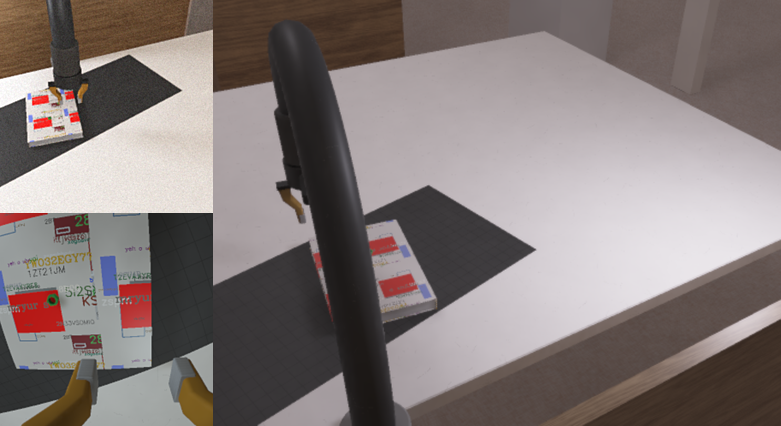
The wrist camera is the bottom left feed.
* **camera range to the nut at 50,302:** 17.5 centimetres.
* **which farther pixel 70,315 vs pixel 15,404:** Pixel 15,404.
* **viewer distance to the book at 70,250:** 15.7 centimetres.
